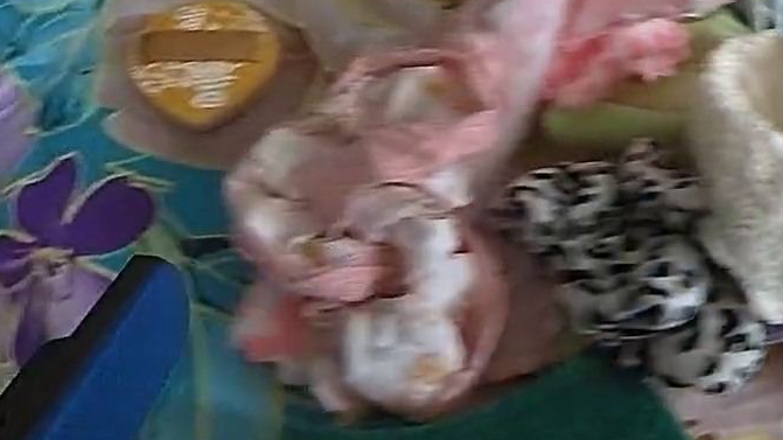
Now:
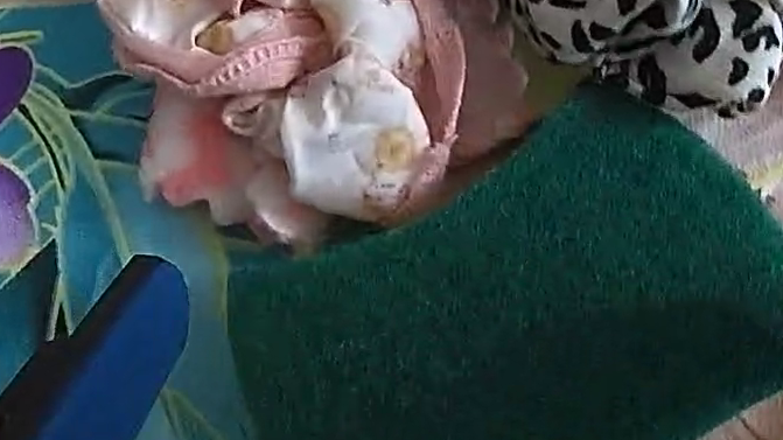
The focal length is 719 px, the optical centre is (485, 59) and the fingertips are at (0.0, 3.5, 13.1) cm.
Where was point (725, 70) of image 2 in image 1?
[699, 364]
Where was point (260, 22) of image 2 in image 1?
[349, 249]
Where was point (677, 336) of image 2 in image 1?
out of view
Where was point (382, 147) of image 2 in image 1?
[420, 365]
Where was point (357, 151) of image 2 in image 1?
[401, 363]
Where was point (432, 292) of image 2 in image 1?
out of view
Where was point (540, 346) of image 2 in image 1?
out of view
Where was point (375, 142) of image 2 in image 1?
[415, 360]
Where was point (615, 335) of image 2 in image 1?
out of view
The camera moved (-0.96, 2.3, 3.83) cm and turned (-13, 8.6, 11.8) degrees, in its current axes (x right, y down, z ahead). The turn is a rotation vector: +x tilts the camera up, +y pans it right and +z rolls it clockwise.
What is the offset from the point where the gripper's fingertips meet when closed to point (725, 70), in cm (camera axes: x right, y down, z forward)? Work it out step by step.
Same point in image 1: (699, 364)
Lens distortion: too large to triangulate
Depth by eye ≈ 13.1 cm
Right of the camera = (x - centre x) × depth / focal length = (725 - 485) × 13.1 / 719 = 4.4 cm
Down from the camera = (y - centre y) × depth / focal length = (70 - 59) × 13.1 / 719 = 0.2 cm
Offset = (right, down, depth) - fingertips = (4.4, 0.2, 13.1) - (0.0, 3.5, 13.1) = (4.4, -3.3, 0.0) cm
Would the fingertips close on that exact spot? no
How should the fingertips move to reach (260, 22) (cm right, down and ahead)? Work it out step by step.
Same point in image 1: (349, 249)
Lens distortion: too large to triangulate
Depth by eye ≈ 13.0 cm
Right of the camera = (x - centre x) × depth / focal length = (260 - 485) × 13.0 / 719 = -4.1 cm
Down from the camera = (y - centre y) × depth / focal length = (22 - 59) × 13.0 / 719 = -0.7 cm
Offset = (right, down, depth) - fingertips = (-4.1, -0.7, 13.0) - (0.0, 3.5, 13.1) = (-4.1, -4.2, -0.1) cm
Would the fingertips close on that exact spot? no
